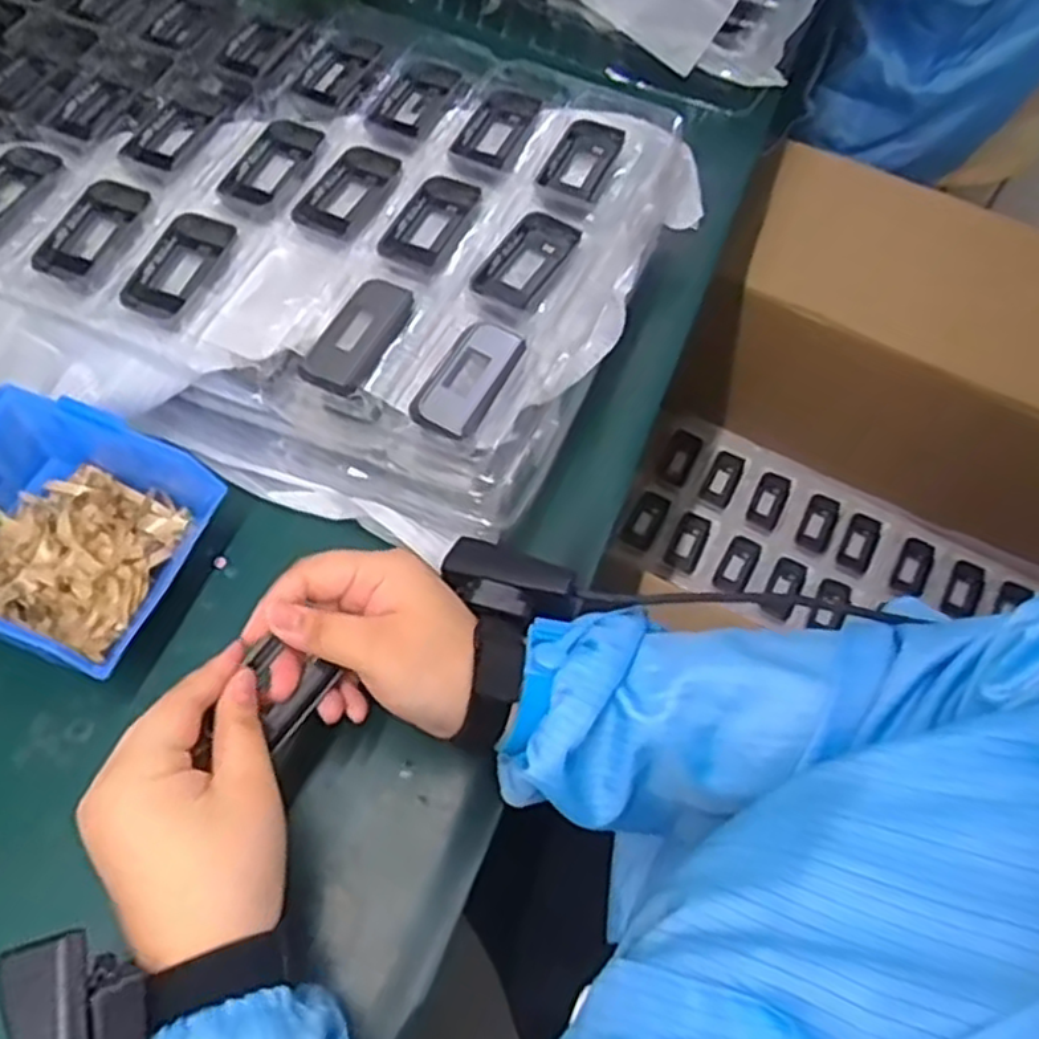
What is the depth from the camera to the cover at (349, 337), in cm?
48.4
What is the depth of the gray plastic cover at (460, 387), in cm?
47.3
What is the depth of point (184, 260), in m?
0.498
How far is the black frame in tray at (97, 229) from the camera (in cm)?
50.9
